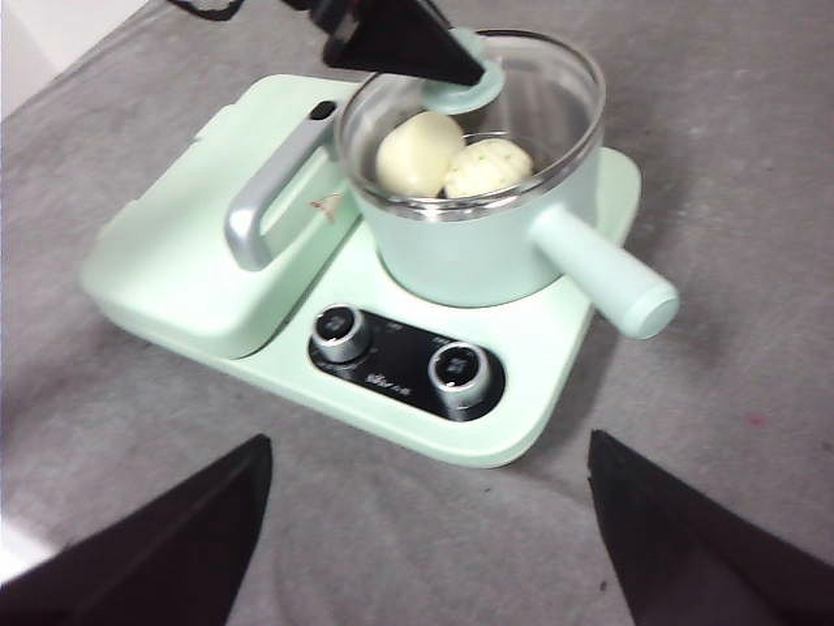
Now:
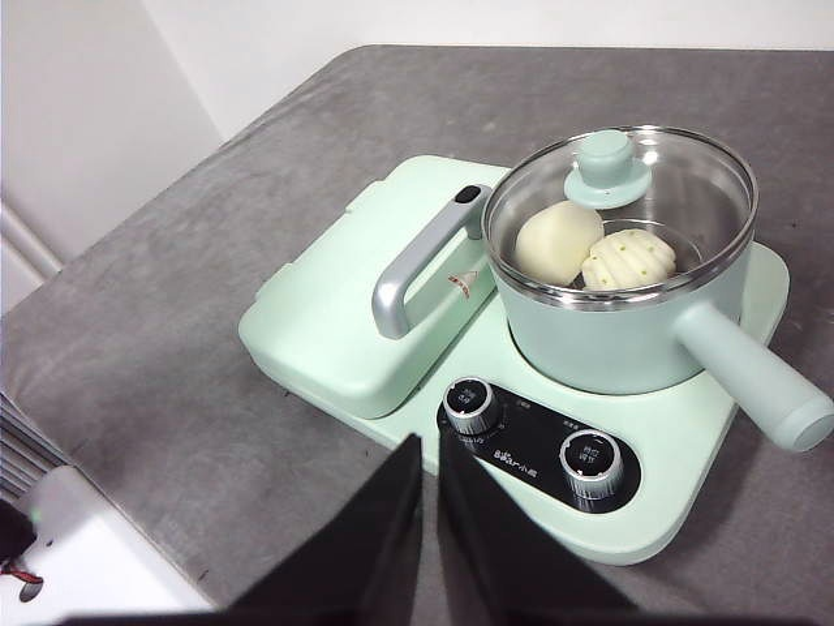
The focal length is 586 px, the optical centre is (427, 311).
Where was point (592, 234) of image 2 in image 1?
[452, 146]
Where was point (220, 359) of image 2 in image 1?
[69, 315]
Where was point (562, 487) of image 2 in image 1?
[434, 400]
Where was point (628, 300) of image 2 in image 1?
[487, 206]
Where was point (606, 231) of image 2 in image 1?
[466, 143]
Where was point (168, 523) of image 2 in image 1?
[23, 496]
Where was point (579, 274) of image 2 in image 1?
[442, 188]
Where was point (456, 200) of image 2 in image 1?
[311, 117]
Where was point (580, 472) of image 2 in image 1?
[450, 384]
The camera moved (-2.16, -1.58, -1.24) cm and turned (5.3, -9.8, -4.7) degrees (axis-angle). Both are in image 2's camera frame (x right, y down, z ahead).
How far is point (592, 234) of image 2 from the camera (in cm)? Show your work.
In image 1: (452, 146)
Lens distortion: small
Without the rotation = (452, 146) rotated by (-5.3, 9.8, 4.7) degrees = (564, 207)
Shift in x = 564 - 592 = -28 px
Pixels from centre = 564 - 427 = 137 px
Depth = (focal length * move right - pixels from centre * move ahead) / shift = (586 * (-2.16) - 137 * (-1.24)) / (-28) = (-1265.76 - (-169.88)) / (-28) = -1095.88 / (-28) = 39.1 cm
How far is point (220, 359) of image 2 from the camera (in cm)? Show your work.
In image 1: (69, 315)
Lens distortion: small
Without the rotation = (69, 315) rotated by (-5.3, 9.8, 4.7) degrees = (193, 344)
Shift in x = 193 - 220 = -27 px
Pixels from centre = 193 - 427 = -234 px
Depth = (focal length * move right - pixels from centre * move ahead) / shift = (586 * (-2.16) - (-234) * (-1.24)) / (-27) = (-1265.76 - 290.16) / (-27) = -1555.92 / (-27) = 57.6 cm
